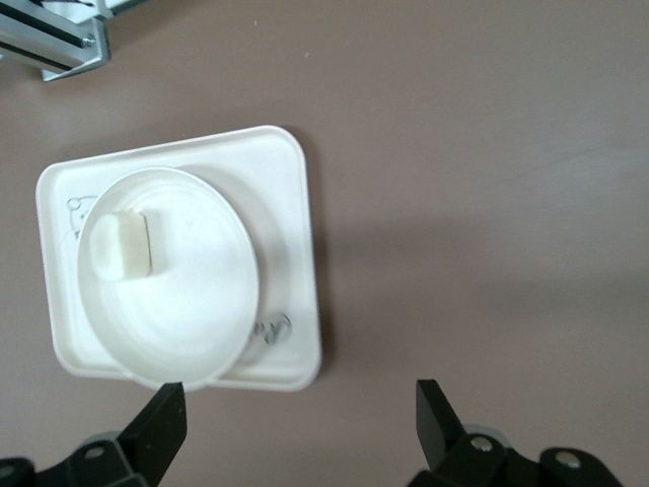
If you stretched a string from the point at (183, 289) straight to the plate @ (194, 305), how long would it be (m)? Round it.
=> Close to 0.02 m.
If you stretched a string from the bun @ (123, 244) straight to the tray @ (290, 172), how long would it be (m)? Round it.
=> Close to 0.18 m.
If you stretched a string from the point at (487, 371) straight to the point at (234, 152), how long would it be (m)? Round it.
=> Close to 0.27 m.
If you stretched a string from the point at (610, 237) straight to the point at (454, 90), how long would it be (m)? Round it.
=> Close to 0.14 m.
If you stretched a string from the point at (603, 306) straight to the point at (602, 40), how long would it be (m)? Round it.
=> Close to 0.17 m.
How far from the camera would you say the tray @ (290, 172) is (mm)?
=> The tray @ (290, 172) sits about 319 mm away.
